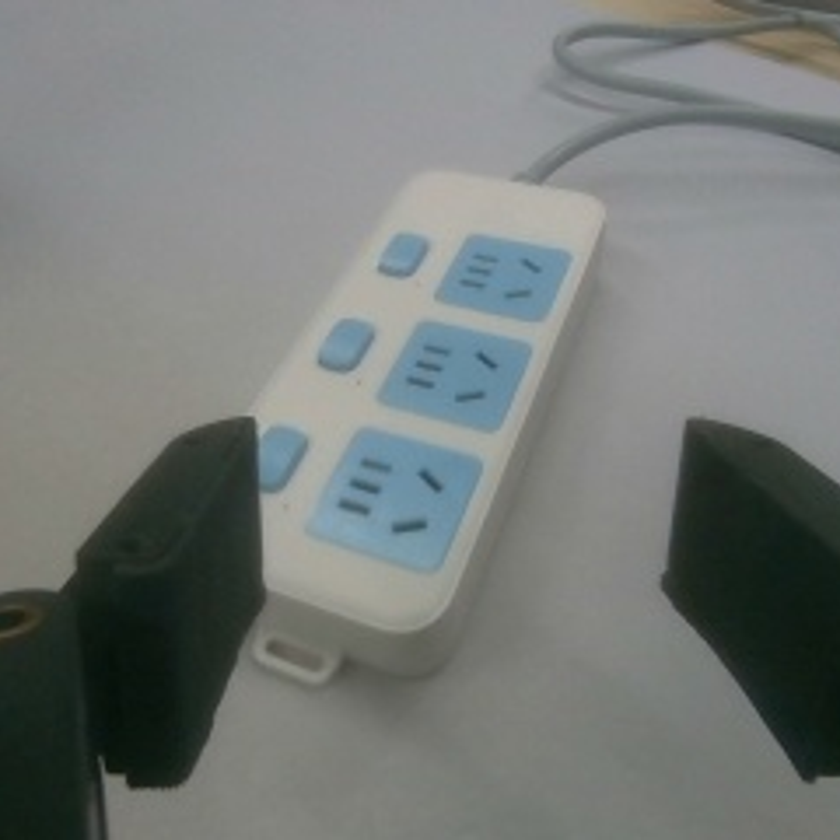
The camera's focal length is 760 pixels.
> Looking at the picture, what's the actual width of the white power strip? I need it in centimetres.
7.2 cm.
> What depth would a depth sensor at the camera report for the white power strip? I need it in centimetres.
20.1 cm.
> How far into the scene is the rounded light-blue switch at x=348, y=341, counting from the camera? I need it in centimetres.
21.6 cm.
